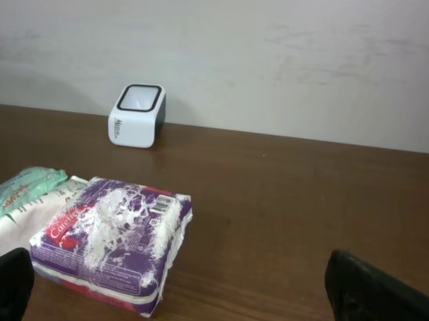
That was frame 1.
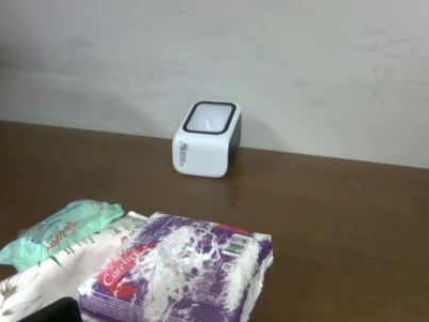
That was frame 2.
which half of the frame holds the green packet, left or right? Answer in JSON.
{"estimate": "left"}
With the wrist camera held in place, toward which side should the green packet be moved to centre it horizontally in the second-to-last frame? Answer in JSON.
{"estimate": "right"}
